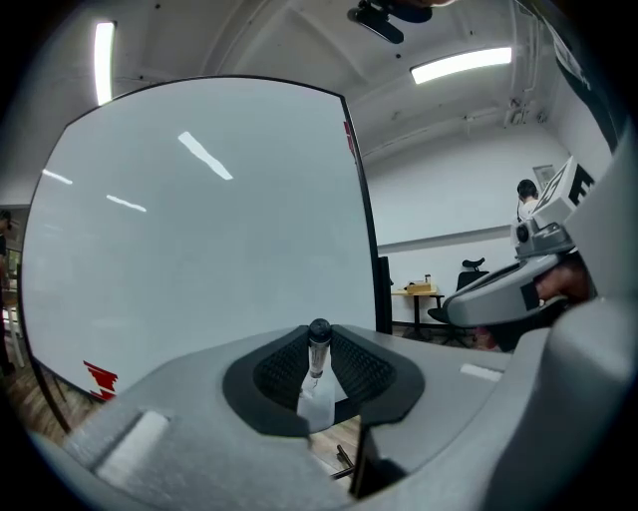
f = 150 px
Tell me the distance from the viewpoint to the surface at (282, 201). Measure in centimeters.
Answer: It's 27.1 centimeters away.
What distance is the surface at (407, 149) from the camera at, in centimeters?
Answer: The depth is 220.1 centimeters.
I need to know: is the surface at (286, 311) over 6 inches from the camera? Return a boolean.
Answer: True
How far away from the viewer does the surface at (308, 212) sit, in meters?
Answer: 0.287 meters.
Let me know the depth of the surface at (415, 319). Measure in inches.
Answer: Approximately 78.6 inches.
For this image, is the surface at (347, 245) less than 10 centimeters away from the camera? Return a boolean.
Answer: False
